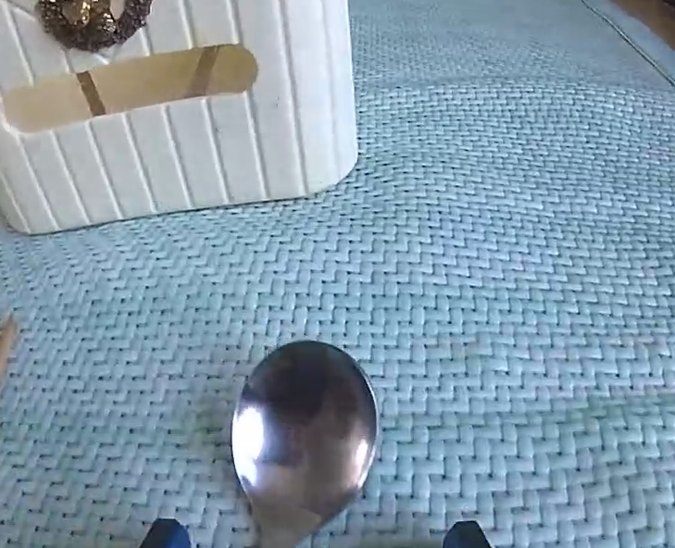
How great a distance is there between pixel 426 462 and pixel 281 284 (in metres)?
0.078

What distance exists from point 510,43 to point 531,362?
0.937 ft

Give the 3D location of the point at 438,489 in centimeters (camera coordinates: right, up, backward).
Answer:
(2.5, -5.2, -13.0)

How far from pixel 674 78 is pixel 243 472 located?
37.4 cm

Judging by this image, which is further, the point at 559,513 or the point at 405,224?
the point at 405,224

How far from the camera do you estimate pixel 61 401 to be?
158 mm

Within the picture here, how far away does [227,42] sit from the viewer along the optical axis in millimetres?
176

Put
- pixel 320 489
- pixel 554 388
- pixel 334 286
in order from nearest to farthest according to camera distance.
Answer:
pixel 320 489
pixel 554 388
pixel 334 286

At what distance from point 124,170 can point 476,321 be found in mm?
140

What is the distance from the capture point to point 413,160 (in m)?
0.239

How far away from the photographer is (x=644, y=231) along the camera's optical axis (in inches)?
7.94

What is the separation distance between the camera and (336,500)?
12.1cm

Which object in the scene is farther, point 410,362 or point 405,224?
point 405,224

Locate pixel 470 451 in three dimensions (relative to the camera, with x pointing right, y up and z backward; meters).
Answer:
(0.034, -0.044, -0.137)

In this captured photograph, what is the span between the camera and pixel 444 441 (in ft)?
0.459

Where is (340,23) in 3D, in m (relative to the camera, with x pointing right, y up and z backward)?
(0.002, 0.089, -0.187)

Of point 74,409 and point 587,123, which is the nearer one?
point 74,409

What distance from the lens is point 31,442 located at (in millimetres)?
147

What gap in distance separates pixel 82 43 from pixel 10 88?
0.035m

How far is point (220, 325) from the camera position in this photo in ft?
0.571

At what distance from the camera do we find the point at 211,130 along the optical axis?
0.199m

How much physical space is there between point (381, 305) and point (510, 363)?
4.4 centimetres

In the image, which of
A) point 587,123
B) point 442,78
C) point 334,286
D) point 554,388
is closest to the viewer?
point 554,388
